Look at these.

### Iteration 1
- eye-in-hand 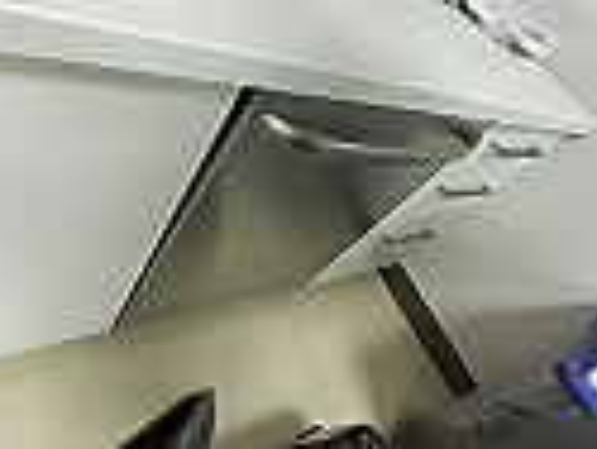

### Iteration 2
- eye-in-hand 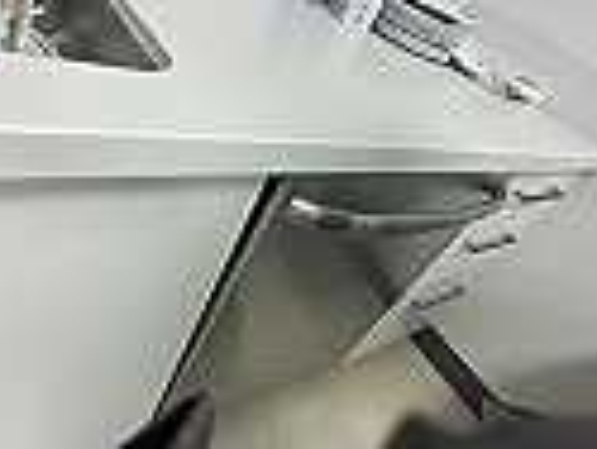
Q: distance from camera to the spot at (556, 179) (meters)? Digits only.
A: 1.11
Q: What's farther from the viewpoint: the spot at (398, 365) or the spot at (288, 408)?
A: spot at (398, 365)
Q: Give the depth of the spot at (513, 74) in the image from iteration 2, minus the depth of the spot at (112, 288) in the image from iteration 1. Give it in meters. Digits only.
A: 0.37
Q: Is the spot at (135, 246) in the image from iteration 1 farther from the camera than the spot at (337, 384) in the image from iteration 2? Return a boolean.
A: false
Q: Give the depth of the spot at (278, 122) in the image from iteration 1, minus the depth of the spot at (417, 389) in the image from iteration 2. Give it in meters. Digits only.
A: -0.95
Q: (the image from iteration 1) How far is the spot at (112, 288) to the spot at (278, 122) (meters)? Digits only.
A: 0.51
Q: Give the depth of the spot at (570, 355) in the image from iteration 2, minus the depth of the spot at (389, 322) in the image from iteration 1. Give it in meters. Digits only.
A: -0.35
